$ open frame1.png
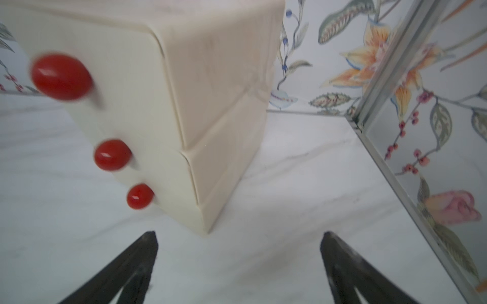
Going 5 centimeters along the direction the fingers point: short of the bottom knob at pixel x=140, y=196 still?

Yes

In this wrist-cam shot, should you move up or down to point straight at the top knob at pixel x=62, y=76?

Up

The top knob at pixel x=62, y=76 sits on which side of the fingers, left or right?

Left

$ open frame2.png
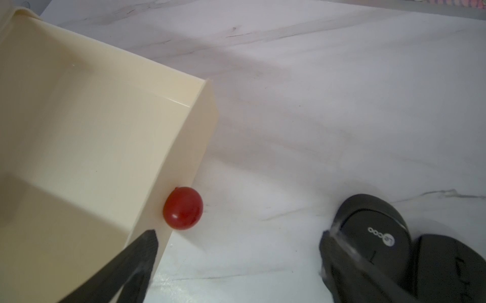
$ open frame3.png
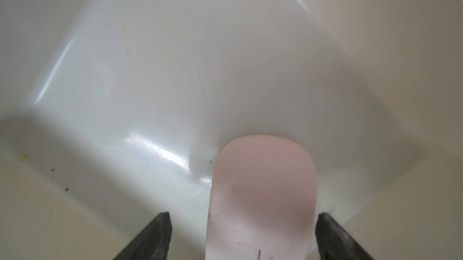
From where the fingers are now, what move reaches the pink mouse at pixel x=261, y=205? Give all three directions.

Right: 1 centimeter, up: 1 centimeter, forward: 1 centimeter

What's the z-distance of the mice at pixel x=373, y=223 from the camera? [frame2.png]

16 centimeters

